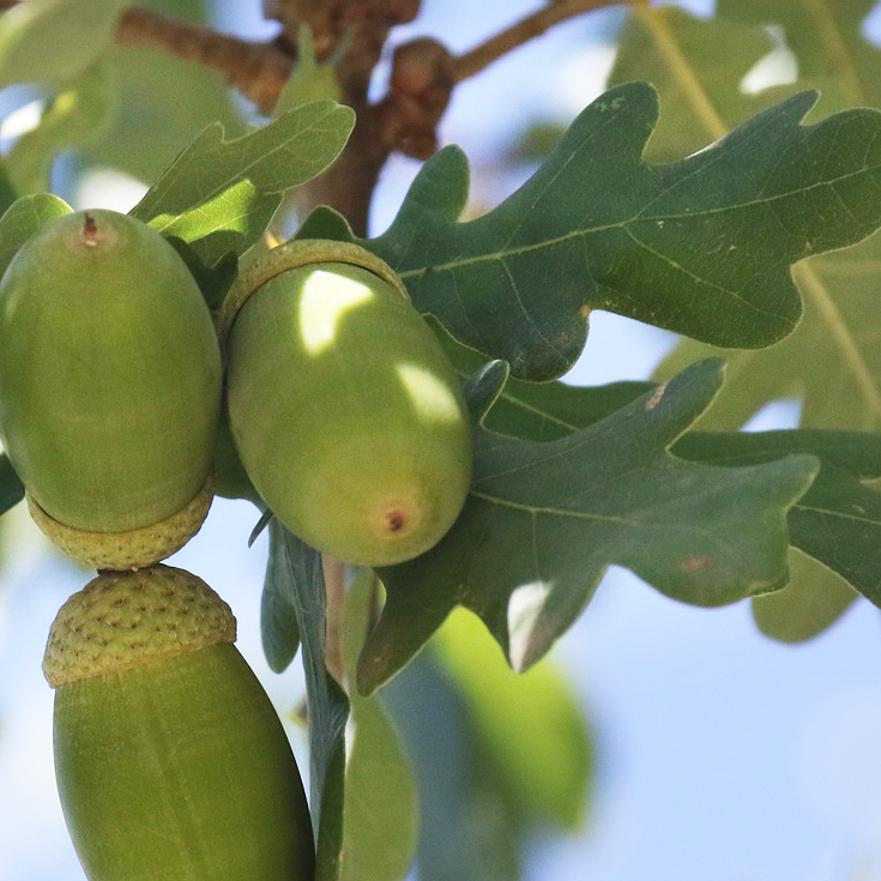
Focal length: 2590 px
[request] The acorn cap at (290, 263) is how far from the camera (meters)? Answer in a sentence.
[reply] Its depth is about 0.186 meters.
